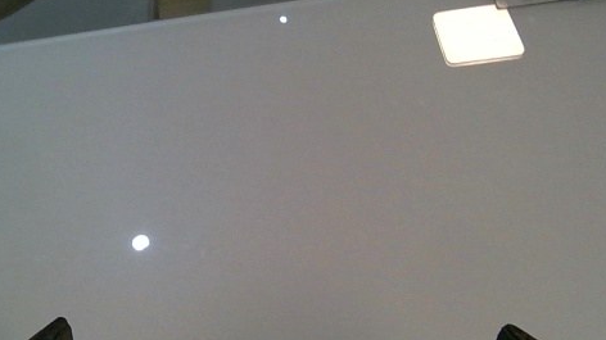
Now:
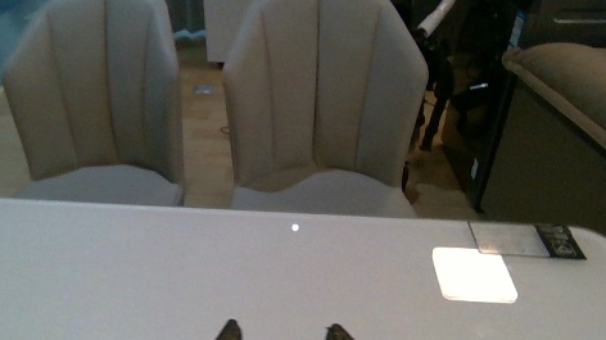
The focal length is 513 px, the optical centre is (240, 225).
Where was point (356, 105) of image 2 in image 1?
out of view
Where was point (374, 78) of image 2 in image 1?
out of view
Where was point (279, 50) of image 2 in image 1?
out of view
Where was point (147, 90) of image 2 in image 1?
out of view
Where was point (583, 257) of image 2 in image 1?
out of view
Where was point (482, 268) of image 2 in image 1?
[500, 27]
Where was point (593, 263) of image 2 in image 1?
out of view
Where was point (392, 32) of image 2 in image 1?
out of view
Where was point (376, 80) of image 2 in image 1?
out of view
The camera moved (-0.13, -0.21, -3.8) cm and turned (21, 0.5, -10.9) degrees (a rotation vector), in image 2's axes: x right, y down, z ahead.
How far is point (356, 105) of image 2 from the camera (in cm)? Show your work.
Match in image 1: out of view, so can't triangulate
Estimated depth ~ 117.4 cm
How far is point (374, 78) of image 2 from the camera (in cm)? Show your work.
Match in image 1: out of view, so can't triangulate
Estimated depth ~ 112.5 cm
